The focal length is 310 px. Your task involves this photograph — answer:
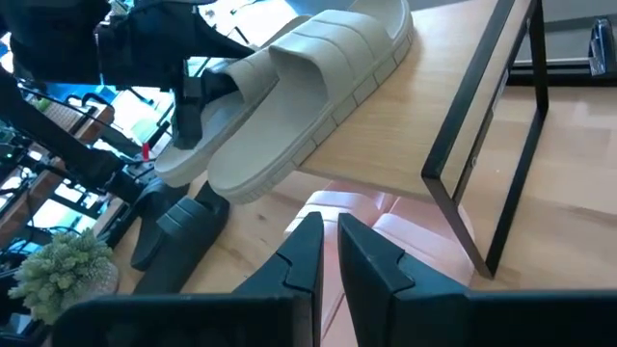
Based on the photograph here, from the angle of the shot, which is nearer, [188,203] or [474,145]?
[474,145]

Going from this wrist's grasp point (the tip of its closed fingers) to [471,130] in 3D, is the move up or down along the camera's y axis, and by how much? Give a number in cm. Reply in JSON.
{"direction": "up", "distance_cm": 4.4}

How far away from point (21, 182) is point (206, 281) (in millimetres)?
1419

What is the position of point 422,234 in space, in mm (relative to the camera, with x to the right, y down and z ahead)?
(107, 57, 288)

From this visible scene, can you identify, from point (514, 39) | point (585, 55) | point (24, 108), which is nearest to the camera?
point (514, 39)

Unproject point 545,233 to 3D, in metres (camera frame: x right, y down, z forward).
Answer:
(0.214, 0.055, 0.279)

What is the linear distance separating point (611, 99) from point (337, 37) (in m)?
0.285

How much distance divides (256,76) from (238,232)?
263 millimetres

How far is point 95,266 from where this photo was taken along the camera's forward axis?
1.797 ft

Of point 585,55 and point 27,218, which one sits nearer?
point 585,55

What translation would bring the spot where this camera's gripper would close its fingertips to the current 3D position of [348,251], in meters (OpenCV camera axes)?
(0.001, 0.003, -0.023)

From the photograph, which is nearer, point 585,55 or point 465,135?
point 465,135

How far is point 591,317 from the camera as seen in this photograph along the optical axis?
0.035 m

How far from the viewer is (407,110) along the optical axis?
24.5 cm

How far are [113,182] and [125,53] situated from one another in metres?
0.482

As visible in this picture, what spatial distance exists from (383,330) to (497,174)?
32.6 centimetres

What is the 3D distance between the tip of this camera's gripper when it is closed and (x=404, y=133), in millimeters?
147

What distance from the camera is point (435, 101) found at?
233mm

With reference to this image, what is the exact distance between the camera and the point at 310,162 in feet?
0.897

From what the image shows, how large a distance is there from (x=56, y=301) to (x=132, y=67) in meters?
0.455

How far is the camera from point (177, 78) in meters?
0.305

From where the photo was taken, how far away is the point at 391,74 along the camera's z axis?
0.277 metres

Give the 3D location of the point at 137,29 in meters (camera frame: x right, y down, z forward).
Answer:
(-0.146, -0.123, 0.266)

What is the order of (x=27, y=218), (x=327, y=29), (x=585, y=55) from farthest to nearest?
1. (x=27, y=218)
2. (x=585, y=55)
3. (x=327, y=29)

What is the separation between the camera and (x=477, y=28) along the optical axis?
0.816 ft

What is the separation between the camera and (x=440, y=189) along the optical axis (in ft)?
0.564

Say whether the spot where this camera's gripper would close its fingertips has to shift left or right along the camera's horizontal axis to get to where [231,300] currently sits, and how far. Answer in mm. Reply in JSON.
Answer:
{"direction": "left", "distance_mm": 19}
